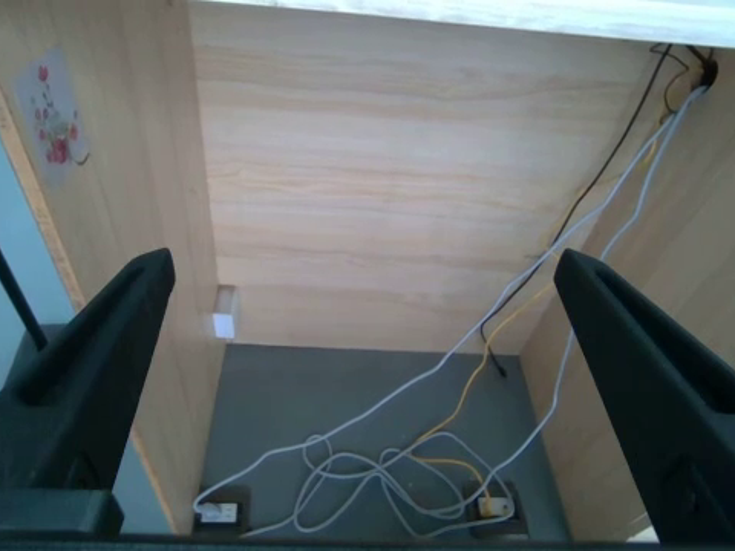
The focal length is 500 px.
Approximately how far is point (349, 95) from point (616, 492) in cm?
81.9

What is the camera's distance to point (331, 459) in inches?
42.46

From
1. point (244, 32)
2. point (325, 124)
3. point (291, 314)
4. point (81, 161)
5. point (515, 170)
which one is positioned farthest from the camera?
point (291, 314)

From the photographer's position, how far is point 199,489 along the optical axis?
100.5 centimetres

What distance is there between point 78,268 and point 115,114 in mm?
156

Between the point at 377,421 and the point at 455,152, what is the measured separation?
59.9 centimetres

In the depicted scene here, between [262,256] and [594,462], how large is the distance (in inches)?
29.42

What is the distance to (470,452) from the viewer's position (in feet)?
3.72

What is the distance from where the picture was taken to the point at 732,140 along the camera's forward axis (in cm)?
75.8

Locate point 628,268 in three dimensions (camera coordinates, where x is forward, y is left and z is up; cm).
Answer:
(94.7, -45.4, 1.0)

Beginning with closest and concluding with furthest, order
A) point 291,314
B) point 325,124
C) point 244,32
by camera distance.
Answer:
point 244,32, point 325,124, point 291,314

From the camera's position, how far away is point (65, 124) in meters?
0.38

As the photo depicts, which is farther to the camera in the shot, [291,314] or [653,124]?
[291,314]

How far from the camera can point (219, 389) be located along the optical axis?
3.756 ft

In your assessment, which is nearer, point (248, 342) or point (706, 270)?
point (706, 270)

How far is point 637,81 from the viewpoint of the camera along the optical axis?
84.2cm

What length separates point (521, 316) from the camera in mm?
1209

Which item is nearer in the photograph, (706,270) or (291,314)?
(706,270)

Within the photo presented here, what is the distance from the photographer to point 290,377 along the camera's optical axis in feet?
3.90

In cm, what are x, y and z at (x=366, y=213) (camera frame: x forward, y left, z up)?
(98.5, 0.3, 11.3)

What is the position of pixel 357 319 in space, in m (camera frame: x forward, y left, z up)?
(1.189, 0.025, -0.104)

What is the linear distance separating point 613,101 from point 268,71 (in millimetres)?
544

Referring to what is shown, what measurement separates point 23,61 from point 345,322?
925mm
